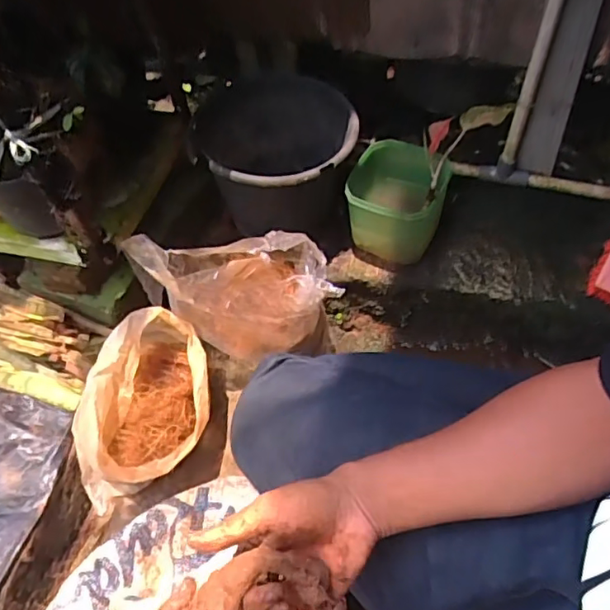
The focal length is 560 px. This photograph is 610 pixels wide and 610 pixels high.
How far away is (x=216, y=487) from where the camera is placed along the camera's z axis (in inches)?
29.83

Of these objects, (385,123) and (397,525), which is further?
(385,123)

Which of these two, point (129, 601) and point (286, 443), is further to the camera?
point (129, 601)

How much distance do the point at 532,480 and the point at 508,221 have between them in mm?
705

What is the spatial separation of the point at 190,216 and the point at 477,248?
1.774 ft

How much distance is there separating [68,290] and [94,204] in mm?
190

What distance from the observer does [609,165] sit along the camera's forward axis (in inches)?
41.42

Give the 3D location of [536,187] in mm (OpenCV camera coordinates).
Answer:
(425, -215, 1025)

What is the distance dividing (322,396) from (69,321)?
0.550 m

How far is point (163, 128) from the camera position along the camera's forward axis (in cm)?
108.6

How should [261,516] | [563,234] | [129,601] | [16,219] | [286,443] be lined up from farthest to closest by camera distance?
[563,234], [16,219], [129,601], [286,443], [261,516]

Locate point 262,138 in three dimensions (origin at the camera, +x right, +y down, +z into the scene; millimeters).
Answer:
(-88, -349, 1172)

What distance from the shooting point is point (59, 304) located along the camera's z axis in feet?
3.180

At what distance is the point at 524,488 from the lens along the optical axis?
0.428 metres

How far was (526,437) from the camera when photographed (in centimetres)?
43.6

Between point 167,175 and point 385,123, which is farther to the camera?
point 385,123

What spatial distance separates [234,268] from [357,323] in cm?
42.4

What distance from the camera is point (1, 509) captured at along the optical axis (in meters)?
0.833

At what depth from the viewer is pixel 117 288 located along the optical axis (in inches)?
37.09

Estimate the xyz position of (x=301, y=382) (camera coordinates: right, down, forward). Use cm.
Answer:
(-0.4, 8.8, 64.0)

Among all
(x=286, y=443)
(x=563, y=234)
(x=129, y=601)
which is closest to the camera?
(x=286, y=443)

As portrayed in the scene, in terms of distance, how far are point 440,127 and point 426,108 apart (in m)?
0.318

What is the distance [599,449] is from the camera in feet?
1.352
